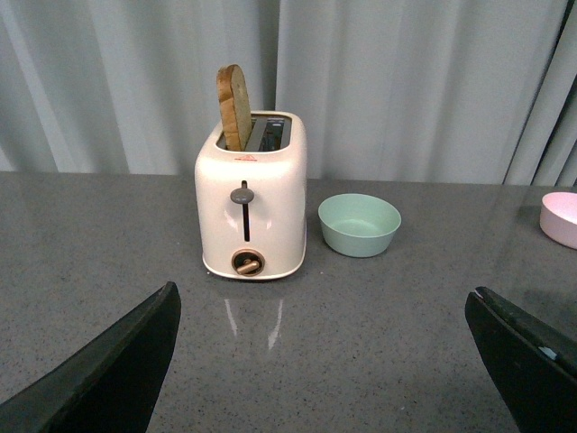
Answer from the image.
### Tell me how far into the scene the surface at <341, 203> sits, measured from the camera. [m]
It's roughly 0.579 meters from the lens.

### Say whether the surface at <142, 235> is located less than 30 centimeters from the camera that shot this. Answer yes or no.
No

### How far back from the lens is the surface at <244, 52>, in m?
0.584 meters, roughly.

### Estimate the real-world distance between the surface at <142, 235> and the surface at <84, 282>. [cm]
11.5 centimeters or so.

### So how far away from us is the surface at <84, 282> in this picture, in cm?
The camera is 45.5 centimeters from the surface at <84, 282>.

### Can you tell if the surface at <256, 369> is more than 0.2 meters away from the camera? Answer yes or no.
Yes

